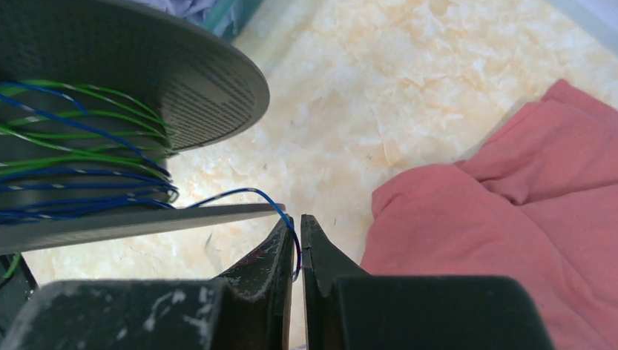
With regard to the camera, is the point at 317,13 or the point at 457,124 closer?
the point at 457,124

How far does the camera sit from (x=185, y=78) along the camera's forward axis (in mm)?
136

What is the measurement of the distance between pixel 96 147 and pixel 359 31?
34.2cm

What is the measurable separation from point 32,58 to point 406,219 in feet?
0.92

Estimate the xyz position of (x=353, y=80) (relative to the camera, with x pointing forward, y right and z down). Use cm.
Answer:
(38.3, 5.3, -11.3)

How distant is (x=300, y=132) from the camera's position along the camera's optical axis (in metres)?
0.39

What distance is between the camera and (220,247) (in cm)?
38.3

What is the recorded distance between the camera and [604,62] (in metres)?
0.34

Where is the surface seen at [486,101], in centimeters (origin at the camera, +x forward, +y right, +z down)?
(35.2, 19.5, -8.1)

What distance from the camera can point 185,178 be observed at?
40.4cm

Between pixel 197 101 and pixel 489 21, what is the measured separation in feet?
1.18

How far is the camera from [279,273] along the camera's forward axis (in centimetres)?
8.4

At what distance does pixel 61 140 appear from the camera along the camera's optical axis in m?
0.12

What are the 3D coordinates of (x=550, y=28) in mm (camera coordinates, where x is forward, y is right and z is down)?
(352, 266, -162)

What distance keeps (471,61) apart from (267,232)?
305 mm

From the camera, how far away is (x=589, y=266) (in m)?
0.31

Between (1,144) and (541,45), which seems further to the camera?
(541,45)

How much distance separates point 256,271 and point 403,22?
1.267 ft

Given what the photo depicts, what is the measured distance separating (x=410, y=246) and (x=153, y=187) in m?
0.23

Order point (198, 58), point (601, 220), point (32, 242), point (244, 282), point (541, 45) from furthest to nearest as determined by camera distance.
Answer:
point (541, 45) > point (601, 220) > point (198, 58) > point (32, 242) > point (244, 282)

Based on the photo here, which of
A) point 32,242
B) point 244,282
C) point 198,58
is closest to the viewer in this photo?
point 244,282

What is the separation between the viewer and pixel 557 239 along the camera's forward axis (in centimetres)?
30.4

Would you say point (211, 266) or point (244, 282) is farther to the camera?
point (211, 266)
